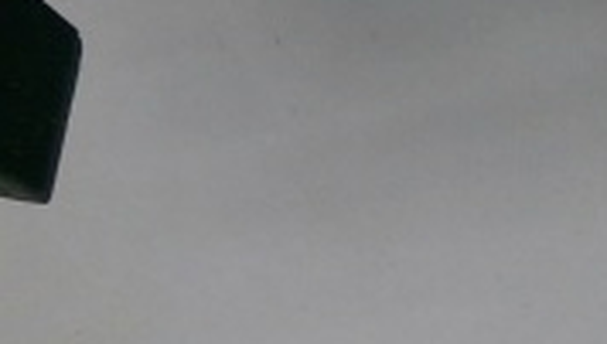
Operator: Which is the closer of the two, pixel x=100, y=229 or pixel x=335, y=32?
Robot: Pixel x=335, y=32
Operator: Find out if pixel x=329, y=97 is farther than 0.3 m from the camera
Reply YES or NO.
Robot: NO
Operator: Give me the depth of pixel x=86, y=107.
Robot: 0.153 m
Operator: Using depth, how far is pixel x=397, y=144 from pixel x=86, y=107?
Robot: 0.060 m
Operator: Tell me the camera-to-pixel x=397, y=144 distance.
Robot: 0.136 m
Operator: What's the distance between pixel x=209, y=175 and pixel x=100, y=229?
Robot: 0.031 m
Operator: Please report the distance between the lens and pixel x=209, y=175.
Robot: 0.153 m
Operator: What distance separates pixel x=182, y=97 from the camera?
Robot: 0.145 m
